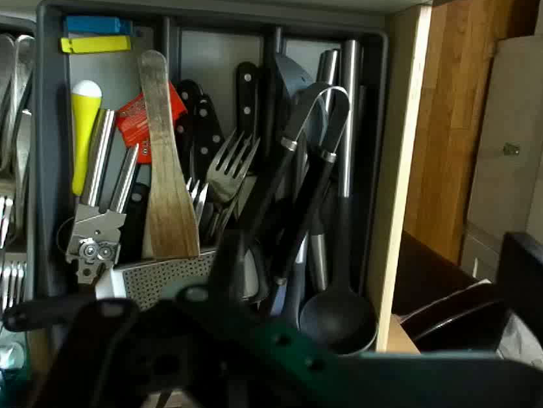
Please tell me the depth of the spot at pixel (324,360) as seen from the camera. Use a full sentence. The spot at pixel (324,360) lies at roughly 0.086 metres from the camera.
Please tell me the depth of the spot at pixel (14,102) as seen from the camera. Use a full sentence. The spot at pixel (14,102) lies at roughly 0.473 metres from the camera.
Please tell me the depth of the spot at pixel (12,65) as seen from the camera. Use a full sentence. The spot at pixel (12,65) lies at roughly 0.473 metres from the camera.
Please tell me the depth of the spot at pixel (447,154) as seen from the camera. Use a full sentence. The spot at pixel (447,154) lies at roughly 1.437 metres from the camera.
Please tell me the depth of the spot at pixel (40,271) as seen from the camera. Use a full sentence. The spot at pixel (40,271) lies at roughly 0.490 metres from the camera.
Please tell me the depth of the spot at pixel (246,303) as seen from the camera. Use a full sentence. The spot at pixel (246,303) lies at roughly 0.492 metres from the camera.
